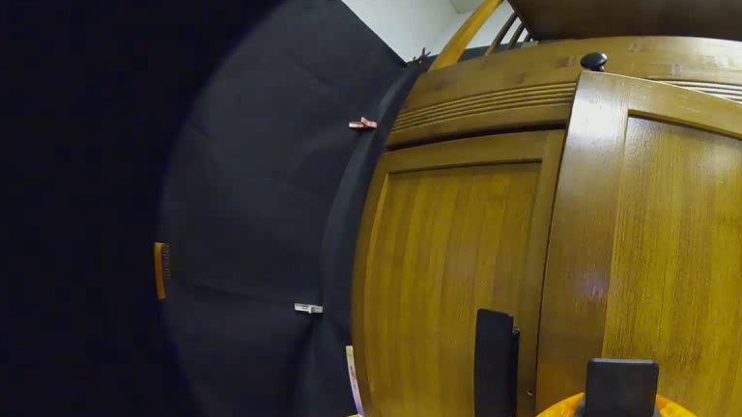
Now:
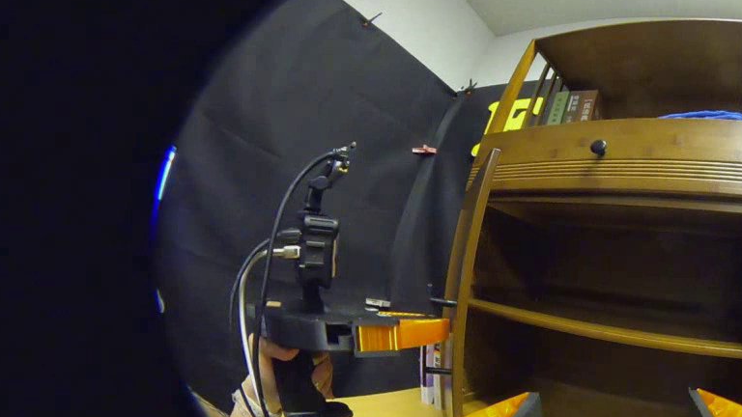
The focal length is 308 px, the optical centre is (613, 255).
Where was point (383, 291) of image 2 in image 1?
[315, 293]
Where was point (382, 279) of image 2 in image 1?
[313, 279]
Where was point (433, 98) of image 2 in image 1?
[379, 68]
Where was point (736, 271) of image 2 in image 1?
out of view
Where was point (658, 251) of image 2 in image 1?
hidden
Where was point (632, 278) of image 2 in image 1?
hidden
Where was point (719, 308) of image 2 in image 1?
hidden
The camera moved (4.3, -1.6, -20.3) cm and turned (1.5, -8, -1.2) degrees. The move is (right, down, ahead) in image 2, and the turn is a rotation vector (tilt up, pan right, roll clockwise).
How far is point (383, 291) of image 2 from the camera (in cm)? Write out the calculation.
In image 1: (315, 293)
Lens distortion: too large to triangulate
Estimated depth: about 87.5 cm
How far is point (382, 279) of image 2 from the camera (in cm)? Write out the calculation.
In image 1: (313, 279)
Lens distortion: too large to triangulate
Estimated depth: about 87.4 cm
